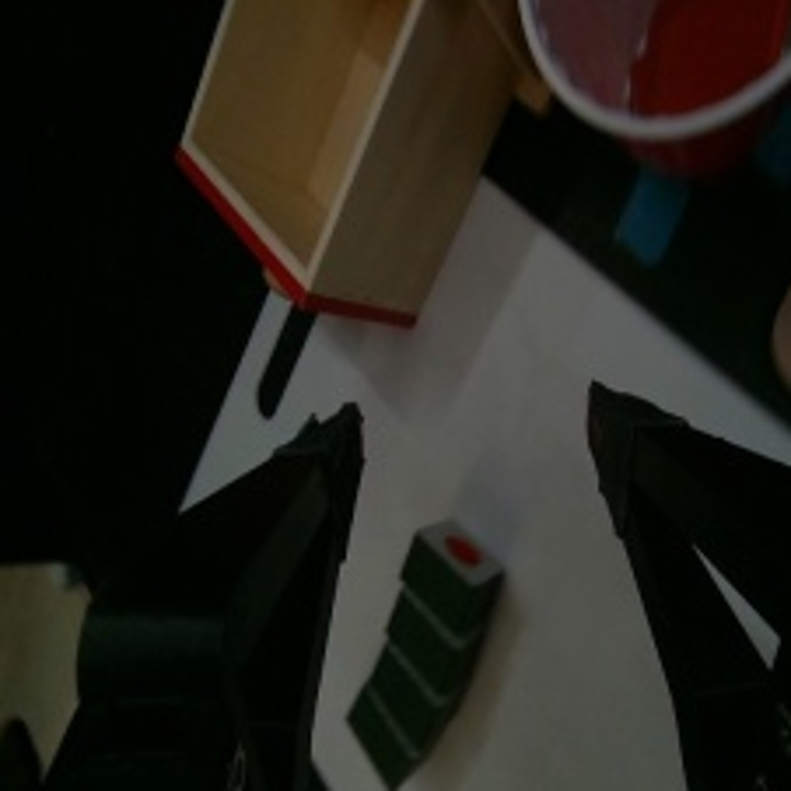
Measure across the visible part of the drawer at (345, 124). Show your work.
True size ≈ 14.5 cm
Edge pixels: (206, 67), (475, 177)
Apparent size = √((475 - 206)² + (177 - 67)²) = 291 px
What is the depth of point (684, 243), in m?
0.247
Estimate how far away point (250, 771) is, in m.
0.079
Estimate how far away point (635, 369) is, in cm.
25.4
